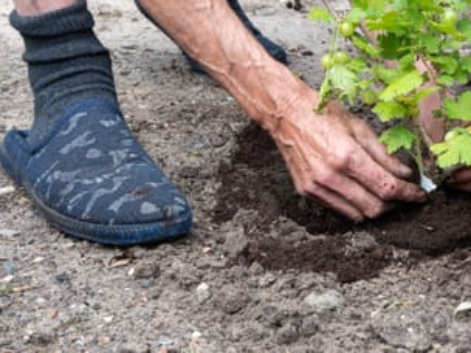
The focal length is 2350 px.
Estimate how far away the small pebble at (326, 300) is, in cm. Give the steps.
Endpoints: (305, 303), (342, 297)
Actual size ≈ 3.4 cm
Size in pixels = √((342 - 305)² + (303 - 297)²) = 37 px
Depth = focal length · actual size / size in pixels = 2350 · 3.4 / 37 = 215.9 cm
